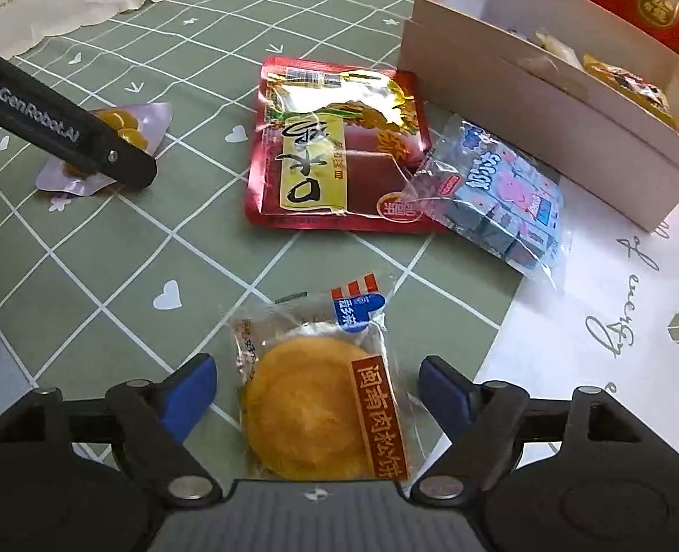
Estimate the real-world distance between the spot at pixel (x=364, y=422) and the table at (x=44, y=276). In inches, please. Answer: Approx. 6.6 in.
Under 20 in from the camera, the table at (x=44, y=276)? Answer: Yes.
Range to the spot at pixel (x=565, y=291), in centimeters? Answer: Approx. 19.2 cm.
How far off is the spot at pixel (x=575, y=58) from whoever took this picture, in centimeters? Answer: Approx. 28.3 cm.
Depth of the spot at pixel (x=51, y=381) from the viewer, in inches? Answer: Approx. 5.9 in.
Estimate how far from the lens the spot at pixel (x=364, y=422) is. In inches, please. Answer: Approx. 5.2 in.
